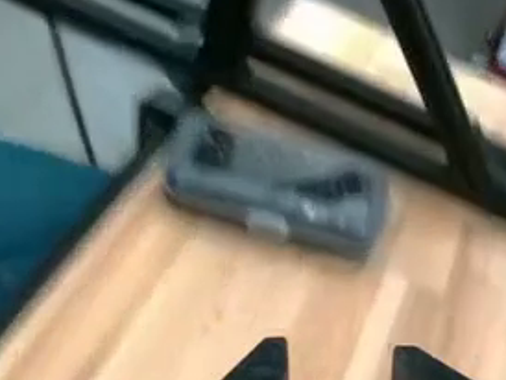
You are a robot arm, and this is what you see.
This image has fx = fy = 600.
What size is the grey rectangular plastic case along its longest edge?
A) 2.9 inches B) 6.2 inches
B) 6.2 inches
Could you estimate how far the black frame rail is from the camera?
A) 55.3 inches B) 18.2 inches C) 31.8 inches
B) 18.2 inches
